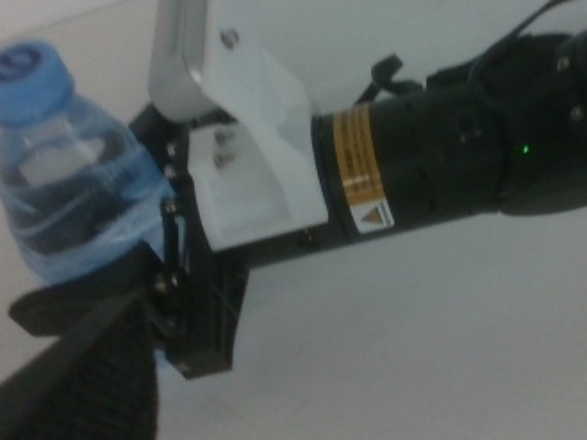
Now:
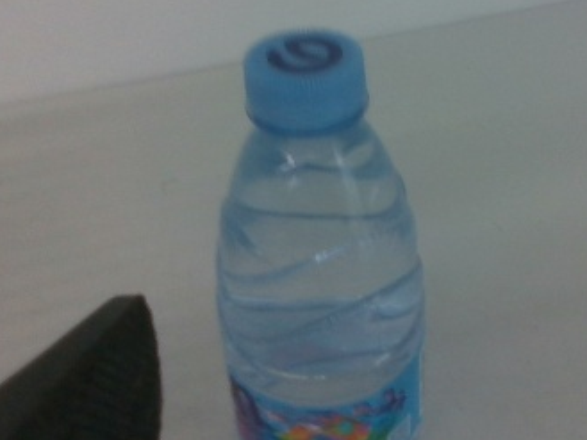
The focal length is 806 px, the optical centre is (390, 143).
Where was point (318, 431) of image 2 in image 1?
hidden
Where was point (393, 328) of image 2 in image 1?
hidden
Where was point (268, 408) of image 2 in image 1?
hidden
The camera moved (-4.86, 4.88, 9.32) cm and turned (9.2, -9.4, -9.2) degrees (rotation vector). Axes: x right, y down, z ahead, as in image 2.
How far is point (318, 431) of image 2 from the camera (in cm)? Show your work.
Match in image 1: hidden, so can't triangulate
Estimated depth ≈ 24.8 cm
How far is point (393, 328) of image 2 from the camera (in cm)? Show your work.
Match in image 1: hidden, so can't triangulate
Estimated depth ≈ 33.4 cm
